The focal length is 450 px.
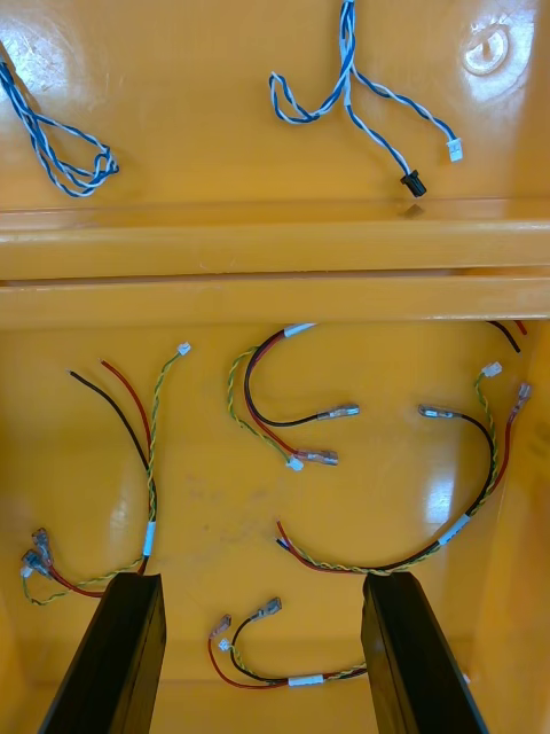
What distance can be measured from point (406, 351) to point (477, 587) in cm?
16.7

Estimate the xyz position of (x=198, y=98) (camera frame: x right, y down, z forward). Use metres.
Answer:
(-0.027, -0.108, 0.181)

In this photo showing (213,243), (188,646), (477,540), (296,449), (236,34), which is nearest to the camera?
(213,243)

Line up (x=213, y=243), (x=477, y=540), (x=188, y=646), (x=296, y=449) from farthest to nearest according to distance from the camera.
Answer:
(x=188, y=646) → (x=477, y=540) → (x=296, y=449) → (x=213, y=243)

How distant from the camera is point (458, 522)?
10.08 inches

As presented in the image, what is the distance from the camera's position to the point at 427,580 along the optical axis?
275 millimetres

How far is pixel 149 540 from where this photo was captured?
0.257 meters

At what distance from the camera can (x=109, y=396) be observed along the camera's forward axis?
0.228 metres

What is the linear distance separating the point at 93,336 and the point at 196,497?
103 mm

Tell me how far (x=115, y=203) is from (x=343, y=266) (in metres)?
0.111

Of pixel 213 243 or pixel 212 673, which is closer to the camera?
pixel 213 243

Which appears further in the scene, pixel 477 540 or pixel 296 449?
pixel 477 540

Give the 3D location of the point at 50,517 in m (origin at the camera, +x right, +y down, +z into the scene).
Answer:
(-0.122, 0.086, 0.256)

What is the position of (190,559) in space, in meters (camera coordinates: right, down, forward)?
(-0.044, 0.114, 0.267)

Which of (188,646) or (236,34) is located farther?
(188,646)

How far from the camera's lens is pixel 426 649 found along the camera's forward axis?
84 millimetres

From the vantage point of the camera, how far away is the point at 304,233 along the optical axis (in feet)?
0.457

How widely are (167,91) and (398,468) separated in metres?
0.210

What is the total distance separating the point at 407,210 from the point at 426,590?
227 millimetres

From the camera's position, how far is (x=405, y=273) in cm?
14.6

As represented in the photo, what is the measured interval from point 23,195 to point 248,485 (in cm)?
17.8

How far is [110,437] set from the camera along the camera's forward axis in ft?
0.777

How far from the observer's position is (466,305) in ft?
0.487
